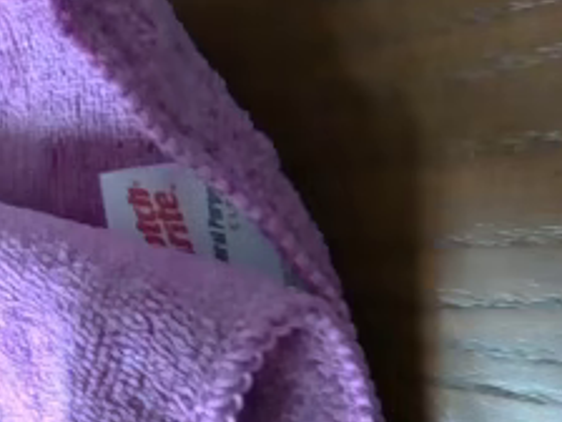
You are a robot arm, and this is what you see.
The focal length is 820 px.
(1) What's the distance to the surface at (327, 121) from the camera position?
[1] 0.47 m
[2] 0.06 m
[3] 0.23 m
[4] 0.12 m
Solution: [4] 0.12 m
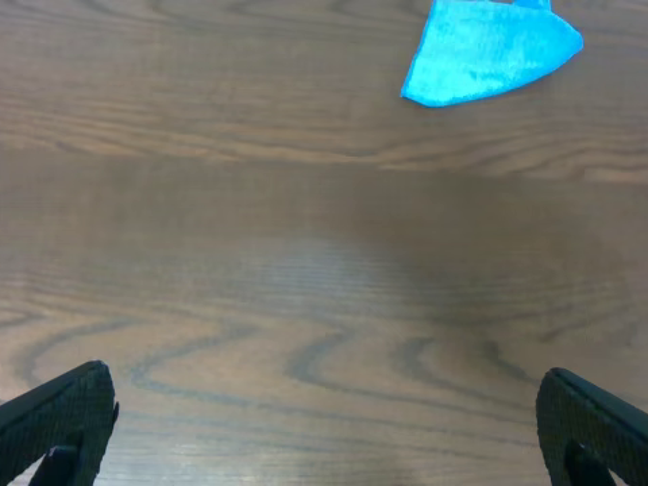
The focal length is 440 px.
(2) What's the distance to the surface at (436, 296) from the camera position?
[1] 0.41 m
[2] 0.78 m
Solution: [1] 0.41 m
